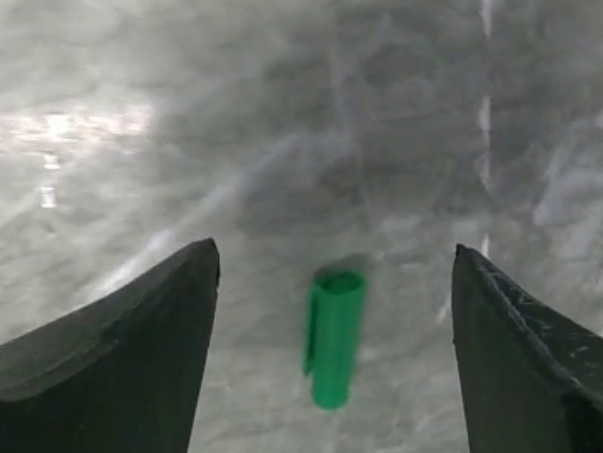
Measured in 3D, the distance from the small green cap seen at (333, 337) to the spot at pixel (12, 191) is 89 mm.
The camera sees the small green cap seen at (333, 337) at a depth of 181 mm.
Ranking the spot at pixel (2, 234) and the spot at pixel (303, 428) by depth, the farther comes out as the spot at pixel (303, 428).
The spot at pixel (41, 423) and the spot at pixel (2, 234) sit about 112 mm from each other.
